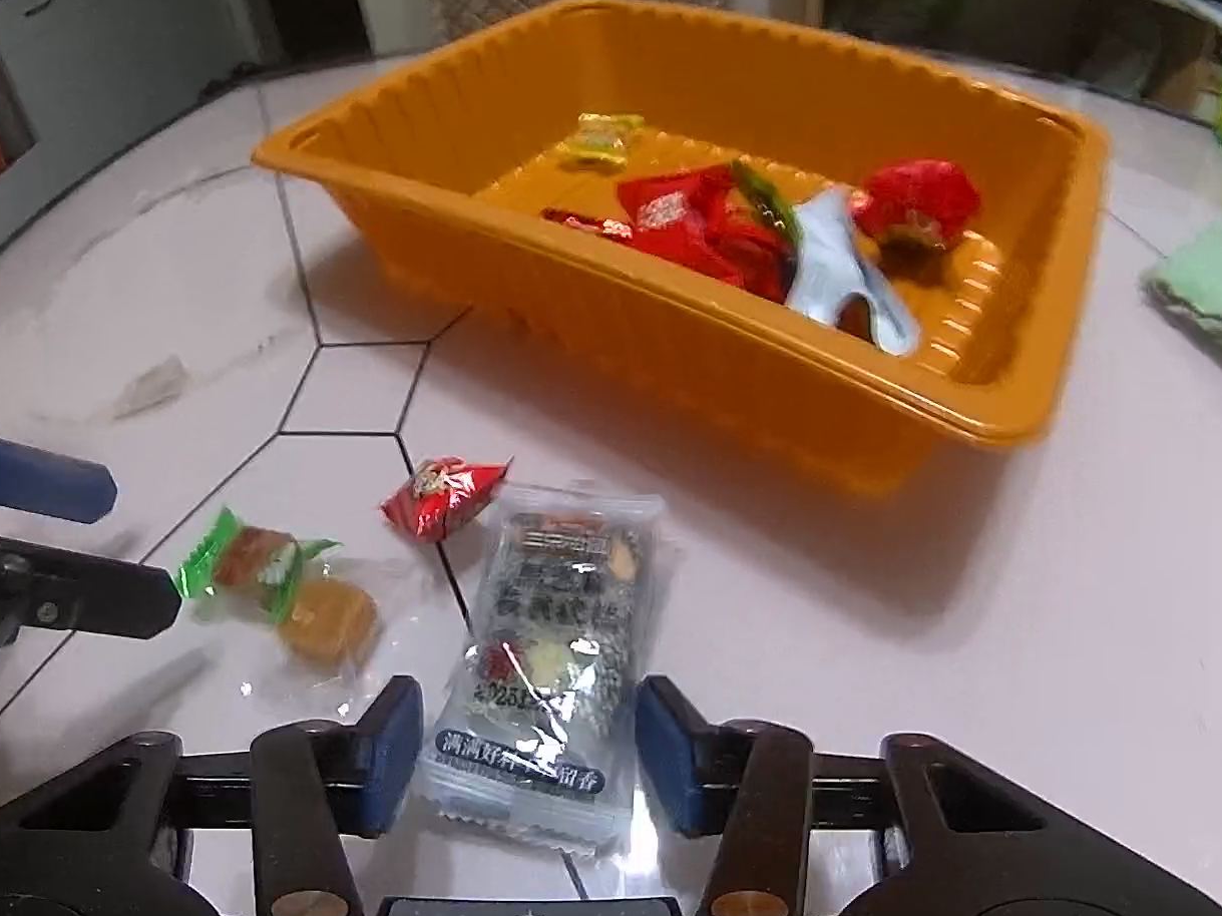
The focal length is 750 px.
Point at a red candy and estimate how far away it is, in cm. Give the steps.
Pixel: (449, 492)
Opposite edges: (420, 464), (474, 516)
Size in pixels = sqrt((474 - 420)**2 + (516 - 464)**2) = 75 px
True size ~ 2.1 cm
Depth = focal length * true size / size in pixels = 750 * 2.1 / 75 = 21.0 cm
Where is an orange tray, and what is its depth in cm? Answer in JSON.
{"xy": [438, 157], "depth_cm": 30.1}
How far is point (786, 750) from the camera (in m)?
0.088
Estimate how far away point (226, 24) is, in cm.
238.5
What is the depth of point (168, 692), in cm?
19.5
